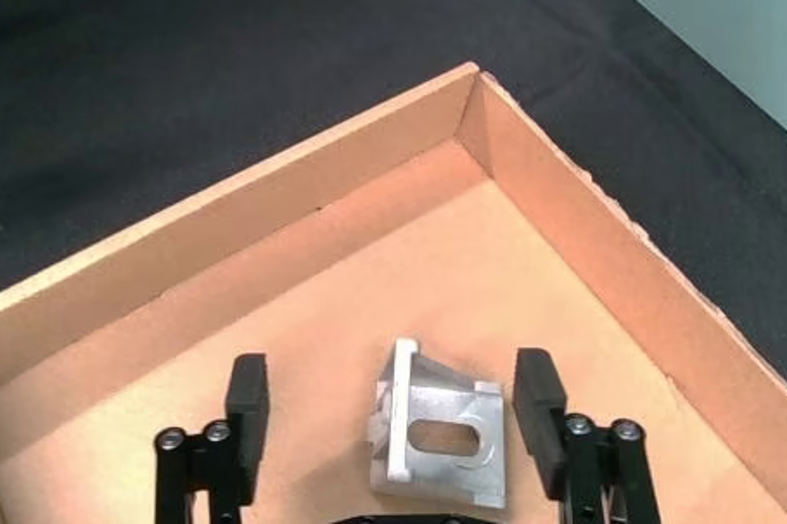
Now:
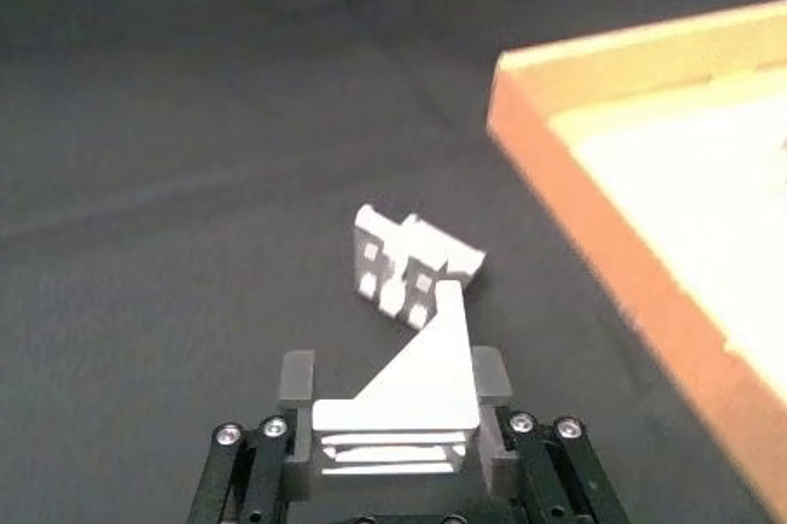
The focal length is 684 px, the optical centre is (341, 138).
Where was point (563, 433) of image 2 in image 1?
on the gripper
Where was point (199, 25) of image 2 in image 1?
out of view
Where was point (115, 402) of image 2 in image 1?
out of view
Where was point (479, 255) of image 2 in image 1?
out of view
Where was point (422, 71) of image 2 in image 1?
out of view
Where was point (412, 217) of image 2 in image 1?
out of view
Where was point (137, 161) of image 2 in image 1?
out of view
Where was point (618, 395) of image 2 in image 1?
out of view
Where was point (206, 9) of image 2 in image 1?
out of view
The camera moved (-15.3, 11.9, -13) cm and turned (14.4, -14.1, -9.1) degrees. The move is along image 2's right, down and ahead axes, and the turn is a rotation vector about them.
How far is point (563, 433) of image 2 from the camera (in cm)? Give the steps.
Match in image 1: it moves with the camera, so can't triangulate
Depth ≈ 13.3 cm
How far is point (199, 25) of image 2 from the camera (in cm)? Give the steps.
Match in image 1: out of view, so can't triangulate
Depth ≈ 39.6 cm
